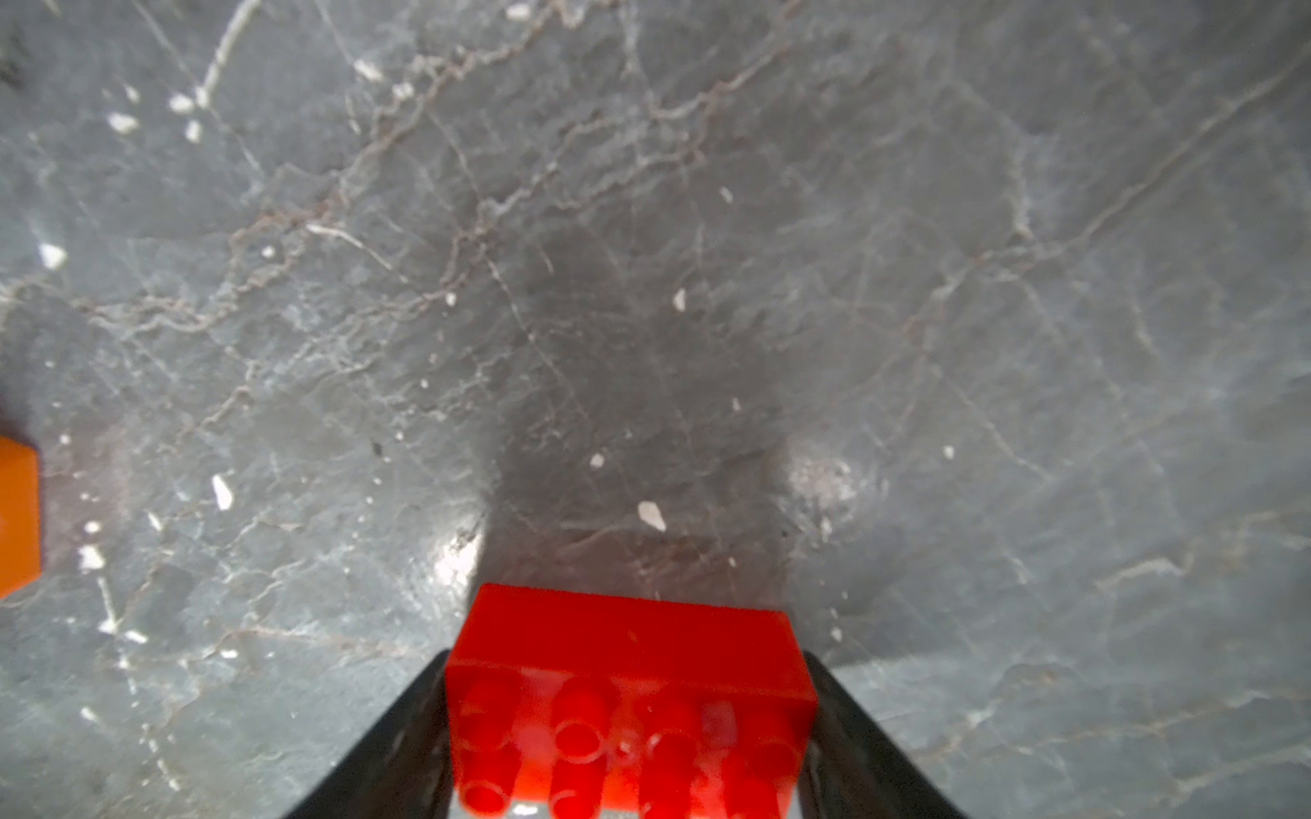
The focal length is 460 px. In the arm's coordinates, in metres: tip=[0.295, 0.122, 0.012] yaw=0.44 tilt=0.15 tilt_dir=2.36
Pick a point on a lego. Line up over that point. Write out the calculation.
Lego: at (639, 706)
Going straight down, the gripper lands at: (634, 672)
Offset right in the image ≈ 0.001 m
Offset up in the image ≈ 0.009 m, after correcting for the viewing angle (in raw pixels, the point is below the landing spot)
Image right, in the arm's axes = (cos(yaw), sin(yaw)) = (cos(0.44), sin(0.44)) = (0.905, 0.426)
Image up, in the arm's axes = (-sin(yaw), cos(yaw)) = (-0.426, 0.905)
Move = offset right * image right + offset up * image up = 0.001 * (0.905, 0.426) + 0.009 * (-0.426, 0.905) = (-0.003, 0.009) m
New position = tip + move = (0.295, 0.122) + (-0.003, 0.009) = (0.292, 0.131) m
Length of the move = sqrt((-0.003)^2 + 0.009^2) = 0.009 m
Lined up to begin with (within 0.02 m)? 0.009 < 0.02, so yes
